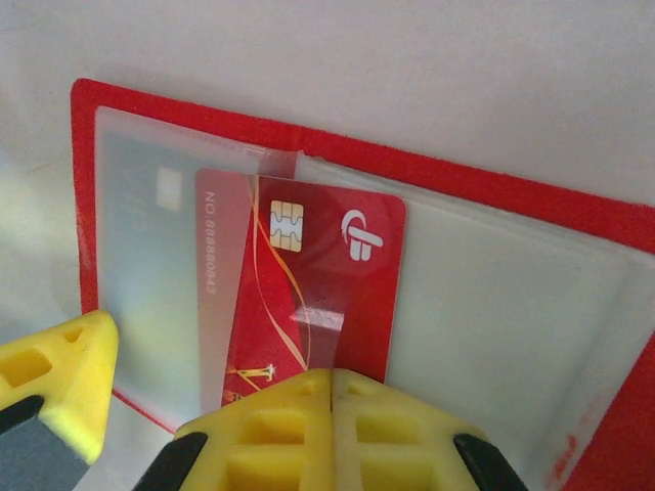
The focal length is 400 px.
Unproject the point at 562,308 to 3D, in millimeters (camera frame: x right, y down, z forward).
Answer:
(47, 12, 79)

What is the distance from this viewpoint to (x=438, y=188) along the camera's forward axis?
0.272ft

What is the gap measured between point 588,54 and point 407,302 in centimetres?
5.8

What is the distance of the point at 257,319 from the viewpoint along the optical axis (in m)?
0.106

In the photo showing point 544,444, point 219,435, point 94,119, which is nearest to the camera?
point 219,435

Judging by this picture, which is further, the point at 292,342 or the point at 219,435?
the point at 292,342

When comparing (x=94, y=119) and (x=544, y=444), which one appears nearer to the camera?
(x=544, y=444)

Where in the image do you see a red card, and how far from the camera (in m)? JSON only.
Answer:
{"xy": [328, 277], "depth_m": 0.094}

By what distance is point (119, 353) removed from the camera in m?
0.141

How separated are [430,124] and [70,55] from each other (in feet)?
0.379

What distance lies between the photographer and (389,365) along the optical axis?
99 millimetres

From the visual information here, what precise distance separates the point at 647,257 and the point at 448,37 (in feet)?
0.179

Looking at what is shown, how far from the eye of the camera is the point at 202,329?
0.387ft

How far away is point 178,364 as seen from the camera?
4.99 inches

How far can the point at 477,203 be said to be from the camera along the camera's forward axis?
81 mm

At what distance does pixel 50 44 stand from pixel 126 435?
0.143m

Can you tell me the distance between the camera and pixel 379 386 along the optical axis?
8.1cm

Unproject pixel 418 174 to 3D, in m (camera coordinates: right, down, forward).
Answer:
(0.019, -0.015, 0.084)
